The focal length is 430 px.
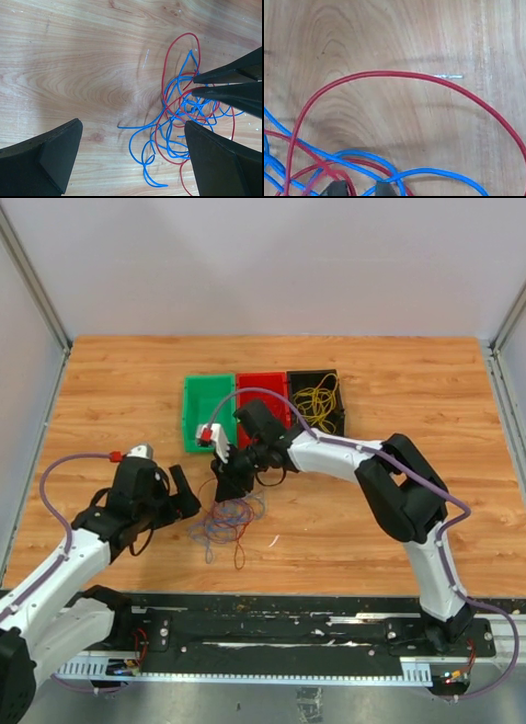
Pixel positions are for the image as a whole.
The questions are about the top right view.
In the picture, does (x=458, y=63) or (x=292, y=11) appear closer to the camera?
(x=458, y=63)

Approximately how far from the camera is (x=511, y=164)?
16.6 cm

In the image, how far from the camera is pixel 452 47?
0.18 m

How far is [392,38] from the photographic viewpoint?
0.616ft

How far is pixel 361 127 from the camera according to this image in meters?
0.19

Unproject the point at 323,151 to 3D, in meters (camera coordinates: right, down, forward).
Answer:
(-0.032, 0.024, 0.187)

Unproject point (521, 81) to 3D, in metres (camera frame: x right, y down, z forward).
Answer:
(0.049, -0.006, 0.170)

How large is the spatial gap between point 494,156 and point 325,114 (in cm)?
7.6

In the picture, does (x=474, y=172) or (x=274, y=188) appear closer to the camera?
(x=474, y=172)

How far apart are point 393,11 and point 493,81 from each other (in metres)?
0.05

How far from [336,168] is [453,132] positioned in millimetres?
54

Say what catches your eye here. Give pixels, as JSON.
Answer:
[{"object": "red cable", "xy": [523, 147]}]

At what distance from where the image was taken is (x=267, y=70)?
0.20 metres

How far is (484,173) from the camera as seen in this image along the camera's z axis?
169 millimetres

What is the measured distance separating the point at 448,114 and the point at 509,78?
2.8cm

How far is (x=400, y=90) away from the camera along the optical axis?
0.18m

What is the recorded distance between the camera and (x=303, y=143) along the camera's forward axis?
0.19 meters

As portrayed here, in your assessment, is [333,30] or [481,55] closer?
[481,55]
